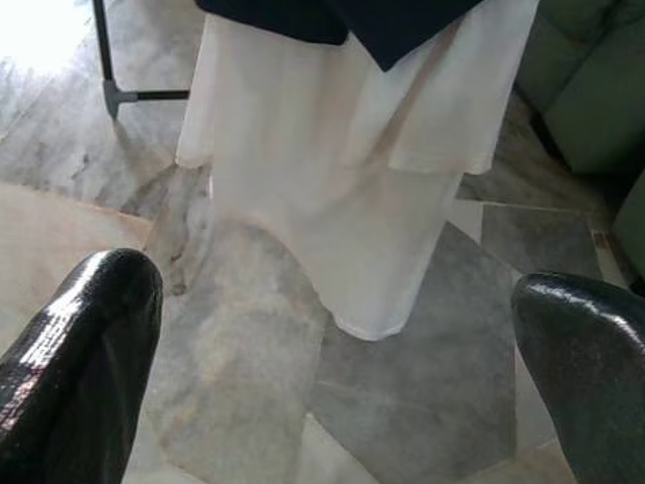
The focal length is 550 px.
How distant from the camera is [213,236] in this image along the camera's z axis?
0.918 meters

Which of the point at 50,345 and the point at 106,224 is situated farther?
the point at 106,224

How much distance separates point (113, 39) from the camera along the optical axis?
3.792 ft

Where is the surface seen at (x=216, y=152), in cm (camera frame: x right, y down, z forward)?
(-13.9, -11.6, 71.6)

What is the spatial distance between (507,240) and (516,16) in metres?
0.664

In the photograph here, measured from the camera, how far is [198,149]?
0.719 meters

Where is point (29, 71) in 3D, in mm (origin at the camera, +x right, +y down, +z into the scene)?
(-571, -332, 1056)

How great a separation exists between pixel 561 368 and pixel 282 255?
84.0 centimetres

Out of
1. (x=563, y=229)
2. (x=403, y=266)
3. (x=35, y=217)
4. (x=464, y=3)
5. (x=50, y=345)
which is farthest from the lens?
(x=563, y=229)

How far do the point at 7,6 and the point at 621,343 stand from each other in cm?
139.2

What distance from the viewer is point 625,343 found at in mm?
73

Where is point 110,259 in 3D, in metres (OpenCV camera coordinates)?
(-0.034, 0.003, 0.087)

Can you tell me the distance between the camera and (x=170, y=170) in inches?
38.59

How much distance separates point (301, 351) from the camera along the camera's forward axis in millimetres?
829

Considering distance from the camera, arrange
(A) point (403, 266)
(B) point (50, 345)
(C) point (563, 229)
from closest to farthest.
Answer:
(B) point (50, 345), (A) point (403, 266), (C) point (563, 229)

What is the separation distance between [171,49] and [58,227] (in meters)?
0.500

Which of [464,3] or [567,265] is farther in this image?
[567,265]

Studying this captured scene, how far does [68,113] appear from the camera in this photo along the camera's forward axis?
3.326 feet

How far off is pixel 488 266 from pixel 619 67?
0.418 m

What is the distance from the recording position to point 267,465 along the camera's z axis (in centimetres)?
72.6

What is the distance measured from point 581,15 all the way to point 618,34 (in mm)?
72

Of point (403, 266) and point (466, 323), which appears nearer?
point (403, 266)

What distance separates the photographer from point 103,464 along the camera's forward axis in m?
0.072
